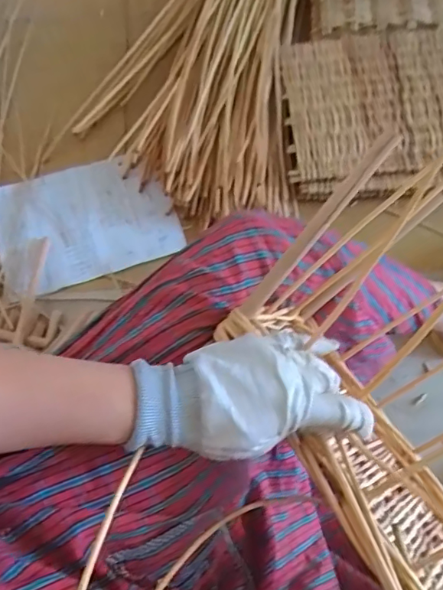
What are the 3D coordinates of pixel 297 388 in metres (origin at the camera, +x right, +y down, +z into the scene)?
(0.054, 0.067, 0.358)

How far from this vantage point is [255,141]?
0.850 meters

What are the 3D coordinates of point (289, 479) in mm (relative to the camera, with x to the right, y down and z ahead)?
(86, 232, 630)

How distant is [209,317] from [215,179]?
0.451 metres

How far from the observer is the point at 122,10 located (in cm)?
107.2

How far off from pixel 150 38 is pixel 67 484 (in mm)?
815

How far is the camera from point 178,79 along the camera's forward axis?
87.5 cm

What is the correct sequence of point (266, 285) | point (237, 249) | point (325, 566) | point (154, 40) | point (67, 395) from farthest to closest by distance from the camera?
point (154, 40), point (325, 566), point (237, 249), point (266, 285), point (67, 395)

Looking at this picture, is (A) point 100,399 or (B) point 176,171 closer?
(A) point 100,399

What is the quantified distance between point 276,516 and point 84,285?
48.6 cm

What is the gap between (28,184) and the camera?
0.916 m

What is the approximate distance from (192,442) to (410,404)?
529 millimetres

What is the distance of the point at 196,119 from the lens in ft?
2.785

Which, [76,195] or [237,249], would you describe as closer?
[237,249]

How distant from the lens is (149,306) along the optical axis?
18.25 inches

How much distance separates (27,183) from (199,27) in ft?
1.403

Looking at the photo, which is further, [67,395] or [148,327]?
[148,327]

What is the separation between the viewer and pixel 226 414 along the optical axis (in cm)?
34.7

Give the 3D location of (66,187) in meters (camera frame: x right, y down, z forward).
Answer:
(-0.279, -0.193, 0.907)

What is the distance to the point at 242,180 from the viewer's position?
837 millimetres

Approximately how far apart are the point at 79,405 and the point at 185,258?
0.188 meters

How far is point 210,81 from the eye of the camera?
34.46 inches

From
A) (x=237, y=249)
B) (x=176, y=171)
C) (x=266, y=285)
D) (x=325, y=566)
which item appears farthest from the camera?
(x=176, y=171)
